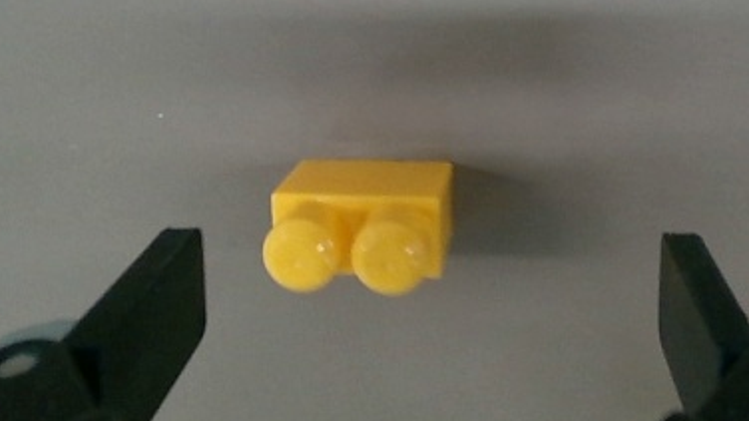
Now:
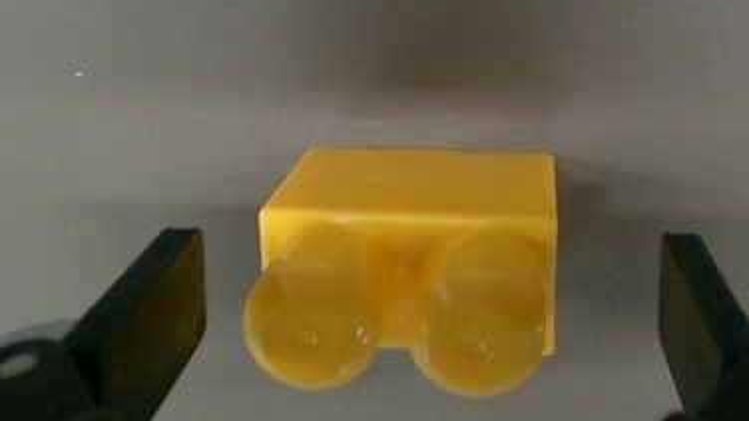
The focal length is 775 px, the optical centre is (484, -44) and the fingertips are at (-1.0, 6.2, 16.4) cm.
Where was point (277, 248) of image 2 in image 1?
[282, 215]
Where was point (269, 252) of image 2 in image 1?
[277, 217]
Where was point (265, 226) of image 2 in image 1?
[275, 202]
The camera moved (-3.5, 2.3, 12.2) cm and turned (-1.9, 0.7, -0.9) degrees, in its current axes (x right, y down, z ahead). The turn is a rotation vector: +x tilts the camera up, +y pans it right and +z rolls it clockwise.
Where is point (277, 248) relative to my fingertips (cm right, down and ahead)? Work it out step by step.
Match in image 1: (282, 215)
Lens distortion: small
Without the rotation = (282, 215) rotated by (1.9, -0.7, 0.9) degrees = (270, 184)
Shift in y = 184 - 248 = -64 px
Pixels from centre = 184 - (-44) = 228 px
Depth = (focal length × move down - pixels from centre × move ahead) / shift = (775 × 2.3 - 228 × 12.2) / (-64) = (1782.5 - 2781.6) / (-64) = -999.1 / (-64) = 15.6 cm
Right of the camera = (x - centre x) × depth / focal length = (277 - 484) × 15.6 / 775 = -4.2 cm
Down from the camera = (y - centre y) × depth / focal length = (248 - (-44)) × 15.6 / 775 = 5.9 cm
From the fingertips = (right, down, depth) - fingertips = (-4.2, 5.9, 15.6) - (-1.0, 6.2, 16.4) = (-3.2, -0.3, -0.8) cm
Between the fingers? maybe
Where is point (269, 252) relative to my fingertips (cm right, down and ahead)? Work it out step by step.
Match in image 1: (277, 217)
Lens distortion: small
Without the rotation = (277, 217) rotated by (1.9, -0.7, 0.9) degrees = (265, 186)
Shift in y = 186 - 252 = -66 px
Pixels from centre = 186 - (-44) = 230 px
Depth = (focal length × move down - pixels from centre × move ahead) / shift = (775 × 2.3 - 230 × 12.2) / (-66) = (1782.5 - 2806) / (-66) = -1023.5 / (-66) = 15.5 cm
Right of the camera = (x - centre x) × depth / focal length = (269 - 484) × 15.5 / 775 = -4.3 cm
Down from the camera = (y - centre y) × depth / focal length = (252 - (-44)) × 15.5 / 775 = 5.9 cm
From the fingertips = (right, down, depth) - fingertips = (-4.3, 5.9, 15.5) - (-1.0, 6.2, 16.4) = (-3.3, -0.3, -0.9) cm
Between the fingers? maybe
